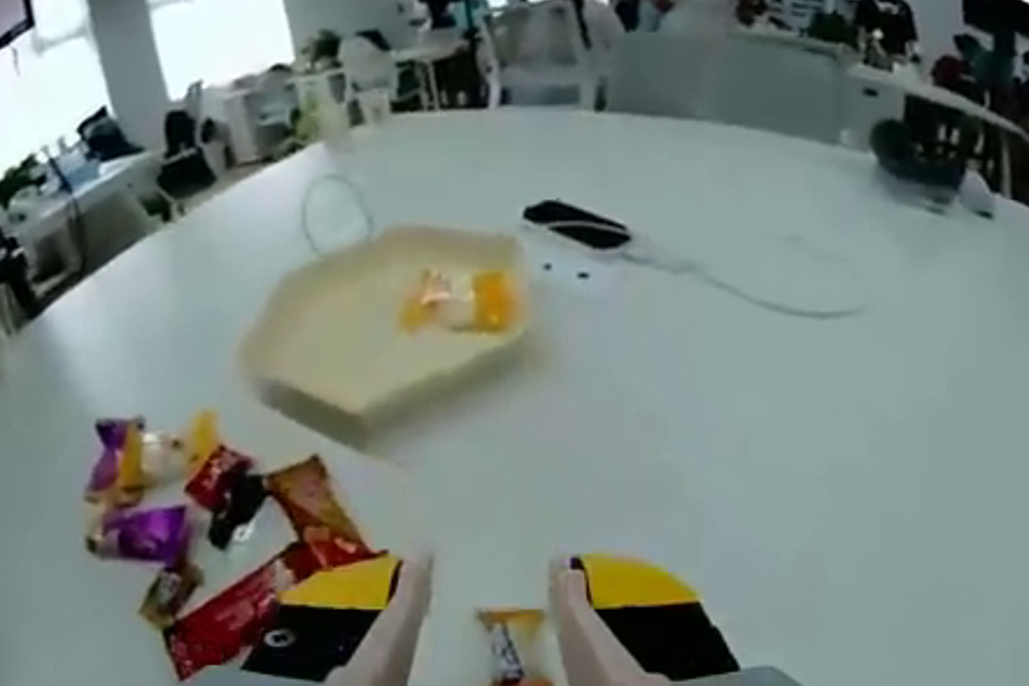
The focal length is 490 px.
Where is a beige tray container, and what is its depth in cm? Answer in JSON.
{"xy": [348, 363], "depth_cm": 32.7}
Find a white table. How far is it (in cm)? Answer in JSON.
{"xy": [855, 452], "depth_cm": 21.5}
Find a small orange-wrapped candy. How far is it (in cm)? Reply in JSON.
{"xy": [513, 654], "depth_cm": 16.5}
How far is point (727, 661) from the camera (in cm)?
6.0
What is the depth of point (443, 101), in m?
3.71
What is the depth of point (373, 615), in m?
0.07
